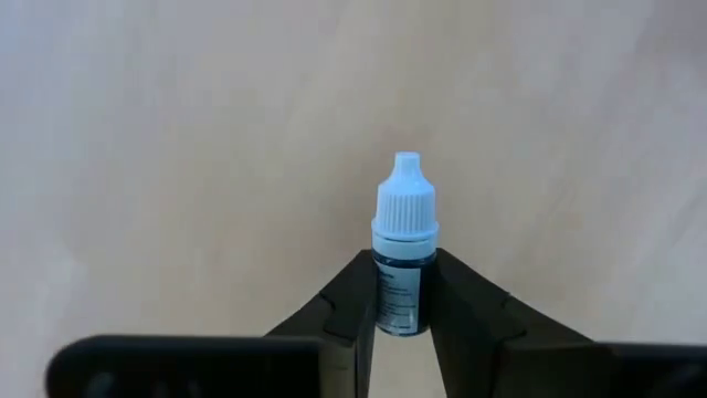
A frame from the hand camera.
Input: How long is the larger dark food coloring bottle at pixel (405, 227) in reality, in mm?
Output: 50 millimeters
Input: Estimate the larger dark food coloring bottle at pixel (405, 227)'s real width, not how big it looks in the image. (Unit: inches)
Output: 0.7 inches
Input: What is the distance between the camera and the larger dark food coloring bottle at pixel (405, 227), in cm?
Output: 9.4 centimeters
